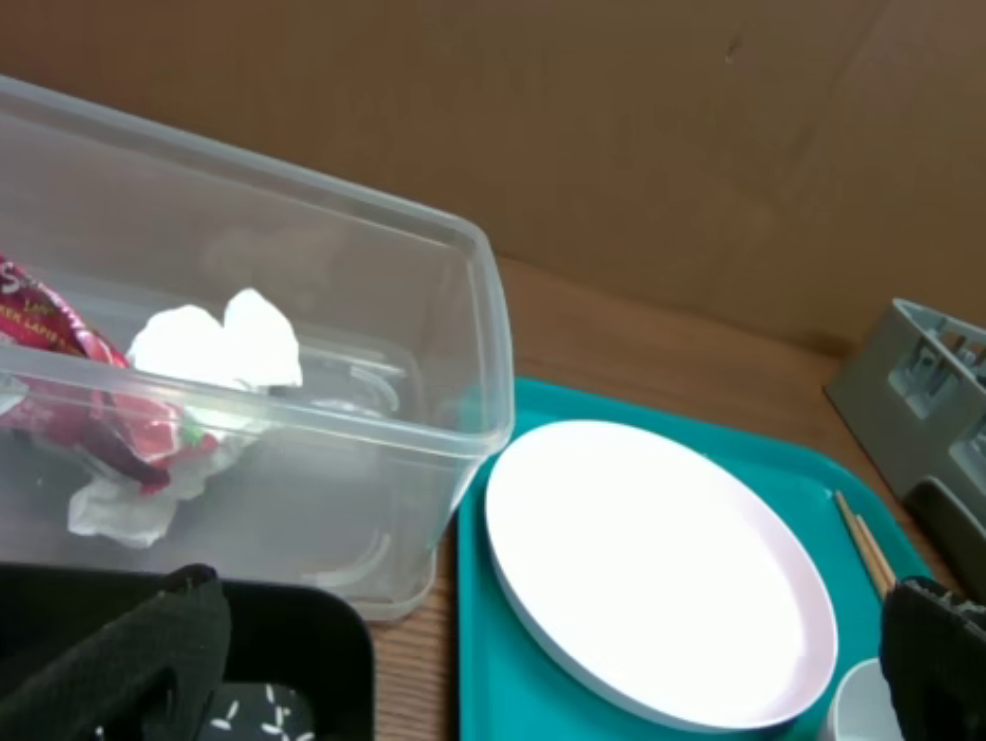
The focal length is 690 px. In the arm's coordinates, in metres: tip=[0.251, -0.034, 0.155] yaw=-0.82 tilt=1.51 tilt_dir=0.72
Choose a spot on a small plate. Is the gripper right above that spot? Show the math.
Small plate: at (663, 583)
Going straight down, the gripper lands: below the image
Gap right in the image ≈ 0.121 m
Gap up in the image ≈ 0.175 m
Image right, in the arm's axes = (cos(yaw), sin(yaw)) = (cos(-0.82), sin(-0.82)) = (0.682, -0.731)
Image up, in the arm's axes = (-sin(yaw), cos(yaw)) = (0.731, 0.682)
Move = gap right * image right + gap up * image up = 0.121 * (0.682, -0.731) + 0.175 * (0.731, 0.682) = (0.210, 0.031) m
Target = tip + move = (0.251, -0.034) + (0.210, 0.031) = (0.461, -0.003) m
Length of the move = sqrt(0.210^2 + 0.031^2) = 0.212 m
Lined up (within 0.02 m)? 0.212 >= 0.02, so no
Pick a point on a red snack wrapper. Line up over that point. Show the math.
Red snack wrapper: at (22, 316)
Going straight down, the gripper lands: below the image
Gap right in the image ≈ -0.177 m
Gap up in the image ≈ 0.174 m
Image right, in the arm's axes = (cos(yaw), sin(yaw)) = (cos(-0.82), sin(-0.82)) = (0.682, -0.731)
Image up, in the arm's axes = (-sin(yaw), cos(yaw)) = (0.731, 0.682)
Move = gap right * image right + gap up * image up = -0.177 * (0.682, -0.731) + 0.174 * (0.731, 0.682) = (0.006, 0.248) m
Target = tip + move = (0.251, -0.034) + (0.006, 0.248) = (0.257, 0.214) m
Length of the move = sqrt(0.006^2 + 0.248^2) = 0.248 m
Lined up already (within 0.02 m)? 0.248 >= 0.02, so no
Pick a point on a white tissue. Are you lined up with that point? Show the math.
White tissue: at (233, 352)
Going straight down, the gripper lands: below the image
Gap right in the image ≈ -0.108 m
Gap up in the image ≈ 0.210 m
Image right, in the arm's axes = (cos(yaw), sin(yaw)) = (cos(-0.82), sin(-0.82)) = (0.682, -0.731)
Image up, in the arm's axes = (-sin(yaw), cos(yaw)) = (0.731, 0.682)
Move = gap right * image right + gap up * image up = -0.108 * (0.682, -0.731) + 0.210 * (0.731, 0.682) = (0.080, 0.222) m
Target = tip + move = (0.251, -0.034) + (0.080, 0.222) = (0.331, 0.188) m
Length of the move = sqrt(0.080^2 + 0.222^2) = 0.236 m
Lined up (within 0.02 m)? 0.236 >= 0.02, so no
